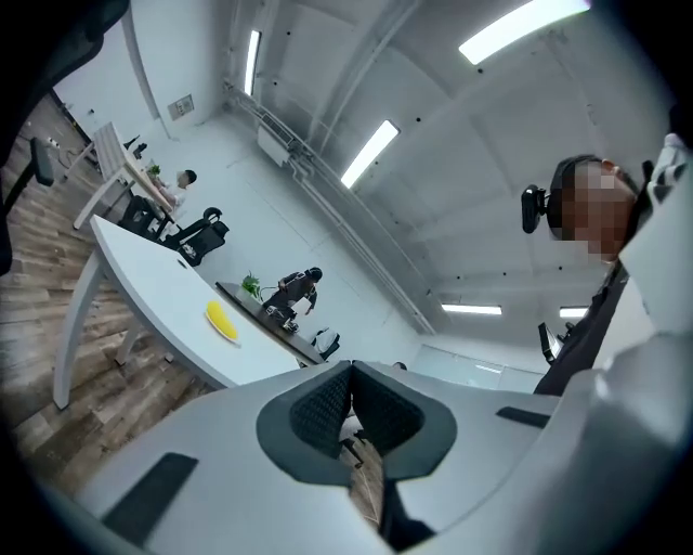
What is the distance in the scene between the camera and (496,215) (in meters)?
2.076

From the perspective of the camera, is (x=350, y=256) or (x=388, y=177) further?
(x=350, y=256)

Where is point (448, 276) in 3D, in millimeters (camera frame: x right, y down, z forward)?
(2555, -24, 3812)

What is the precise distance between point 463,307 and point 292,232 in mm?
3771

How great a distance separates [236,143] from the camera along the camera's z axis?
2.789m

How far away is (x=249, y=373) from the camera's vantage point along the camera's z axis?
400mm

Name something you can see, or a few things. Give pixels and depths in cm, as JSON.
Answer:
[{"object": "corn cob", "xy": [222, 318], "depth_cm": 46.8}]

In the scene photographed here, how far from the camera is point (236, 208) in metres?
2.837

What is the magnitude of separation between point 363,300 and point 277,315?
7.973ft

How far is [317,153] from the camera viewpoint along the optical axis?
306.6cm

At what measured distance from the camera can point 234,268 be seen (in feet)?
9.150

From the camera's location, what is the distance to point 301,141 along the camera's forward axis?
2.379m

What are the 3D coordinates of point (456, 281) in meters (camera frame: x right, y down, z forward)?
(2.726, 0.087, 3.721)

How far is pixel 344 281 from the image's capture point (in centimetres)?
369.1

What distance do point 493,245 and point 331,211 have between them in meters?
3.207

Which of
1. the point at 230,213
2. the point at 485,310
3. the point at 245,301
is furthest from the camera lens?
the point at 230,213

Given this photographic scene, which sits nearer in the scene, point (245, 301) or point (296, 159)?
point (245, 301)

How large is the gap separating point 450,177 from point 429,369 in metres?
4.085
